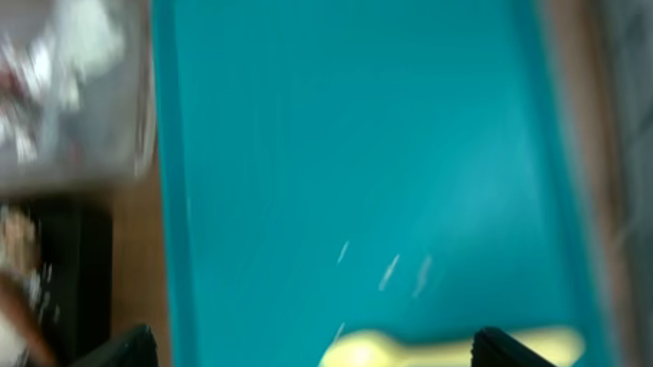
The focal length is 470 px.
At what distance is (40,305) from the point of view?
434 millimetres

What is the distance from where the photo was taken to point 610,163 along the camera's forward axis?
288 mm

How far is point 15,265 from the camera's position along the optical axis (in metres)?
0.428

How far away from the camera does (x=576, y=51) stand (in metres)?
0.301

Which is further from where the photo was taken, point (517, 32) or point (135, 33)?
point (135, 33)

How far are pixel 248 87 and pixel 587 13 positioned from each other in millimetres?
247

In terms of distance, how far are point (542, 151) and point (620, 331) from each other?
11.5 cm

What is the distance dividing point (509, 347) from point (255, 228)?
29.6cm

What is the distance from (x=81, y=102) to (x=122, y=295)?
7.38 inches

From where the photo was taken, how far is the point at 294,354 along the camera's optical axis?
0.344m

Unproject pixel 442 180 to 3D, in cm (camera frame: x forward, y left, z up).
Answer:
(32.1, -7.9, 0.2)

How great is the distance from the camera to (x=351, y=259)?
33.6cm

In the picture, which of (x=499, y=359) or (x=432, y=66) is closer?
(x=499, y=359)

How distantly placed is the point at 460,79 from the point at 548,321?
0.543 ft

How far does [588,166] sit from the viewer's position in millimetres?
292

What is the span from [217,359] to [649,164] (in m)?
0.320

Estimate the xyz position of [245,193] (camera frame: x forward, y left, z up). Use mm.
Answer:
(371, 65, -8)

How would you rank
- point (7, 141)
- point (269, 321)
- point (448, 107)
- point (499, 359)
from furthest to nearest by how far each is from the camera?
point (7, 141)
point (269, 321)
point (448, 107)
point (499, 359)

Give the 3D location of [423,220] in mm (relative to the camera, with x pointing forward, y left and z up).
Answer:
(322, -66, -25)

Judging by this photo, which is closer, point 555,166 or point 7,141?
point 555,166

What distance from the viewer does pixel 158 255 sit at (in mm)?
396

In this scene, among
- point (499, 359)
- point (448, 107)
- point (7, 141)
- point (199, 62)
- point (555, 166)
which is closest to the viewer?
point (499, 359)

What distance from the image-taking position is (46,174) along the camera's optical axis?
441mm
